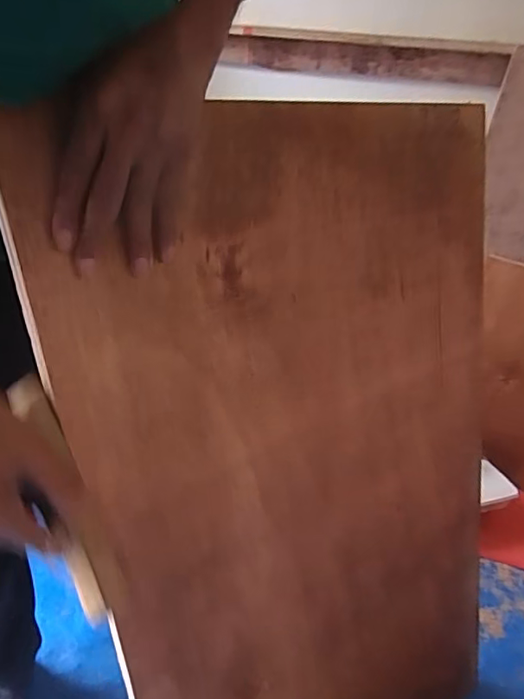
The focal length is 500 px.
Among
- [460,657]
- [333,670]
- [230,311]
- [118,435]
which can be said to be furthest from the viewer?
[460,657]

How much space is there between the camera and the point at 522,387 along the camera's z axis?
4.269 feet

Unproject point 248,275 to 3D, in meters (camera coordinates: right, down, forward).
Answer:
(-0.014, -0.064, 0.465)

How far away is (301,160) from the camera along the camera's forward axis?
492 millimetres

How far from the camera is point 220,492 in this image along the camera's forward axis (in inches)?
18.32

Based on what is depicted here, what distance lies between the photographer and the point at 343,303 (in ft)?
1.819

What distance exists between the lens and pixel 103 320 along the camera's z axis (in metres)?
0.378

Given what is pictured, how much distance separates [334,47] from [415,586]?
3.929 ft

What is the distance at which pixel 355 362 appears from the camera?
56.7cm

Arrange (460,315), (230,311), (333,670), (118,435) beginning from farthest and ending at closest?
(460,315) > (333,670) > (230,311) > (118,435)

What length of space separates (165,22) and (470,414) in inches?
24.55

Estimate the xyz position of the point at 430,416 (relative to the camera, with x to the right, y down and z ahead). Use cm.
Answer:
(22.0, 9.3, 68.3)

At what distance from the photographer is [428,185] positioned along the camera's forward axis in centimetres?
62.7

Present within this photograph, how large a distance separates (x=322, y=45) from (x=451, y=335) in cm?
92.2

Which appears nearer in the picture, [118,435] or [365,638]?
[118,435]

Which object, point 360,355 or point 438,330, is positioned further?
point 438,330

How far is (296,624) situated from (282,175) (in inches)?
18.70

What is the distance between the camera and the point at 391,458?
62.8 cm

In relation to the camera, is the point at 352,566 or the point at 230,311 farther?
the point at 352,566

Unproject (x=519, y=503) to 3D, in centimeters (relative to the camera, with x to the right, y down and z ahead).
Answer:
(61.9, 38.1, 125.0)

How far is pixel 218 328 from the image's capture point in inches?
17.68

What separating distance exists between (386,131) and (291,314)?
224 mm

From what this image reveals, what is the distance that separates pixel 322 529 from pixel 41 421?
0.349 meters
